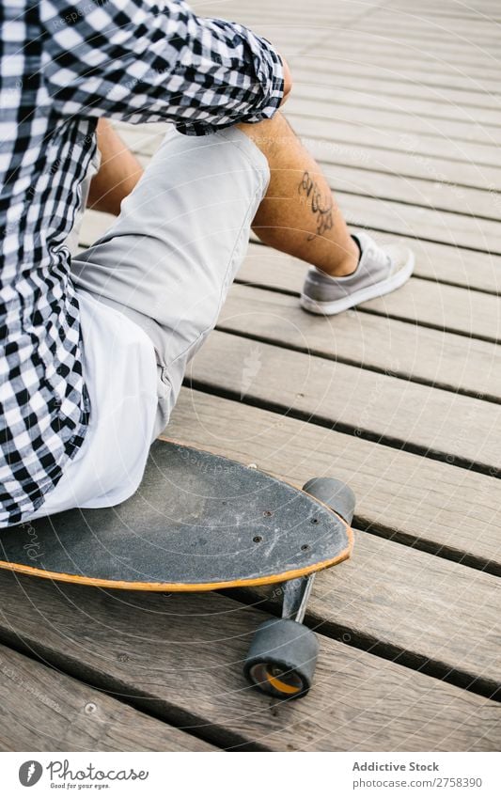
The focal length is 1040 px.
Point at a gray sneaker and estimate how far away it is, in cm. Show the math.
Position in the image: (361, 281)
Endpoints: (301, 305), (413, 253)
Span in the image = √((413 - 301)² + (305 - 253)²) = 123 px
Physical span ≈ 20.6 cm
Depth = focal length × physical span / span in the image = 1040 × 20.6 / 123 = 174.2 cm
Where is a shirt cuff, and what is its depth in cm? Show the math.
Position in the image: (249, 86)
Endpoints: (207, 134), (273, 46)
Span in the image = √((273 - 207)² + (134 - 46)²) = 110 px
Physical span ≈ 14.0 cm
Depth = focal length × physical span / span in the image = 1040 × 14.0 / 110 = 132.4 cm
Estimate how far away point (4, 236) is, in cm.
111.7
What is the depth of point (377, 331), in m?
1.703
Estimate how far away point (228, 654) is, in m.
1.275
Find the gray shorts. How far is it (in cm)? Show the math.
Position in the image: (179, 246)
Endpoints: (156, 432), (221, 131)
Span in the image = √((221 - 156)² + (432 - 131)²) = 308 px
Physical span ≈ 40.5 cm
Depth = focal length × physical span / span in the image = 1040 × 40.5 / 308 = 136.8 cm
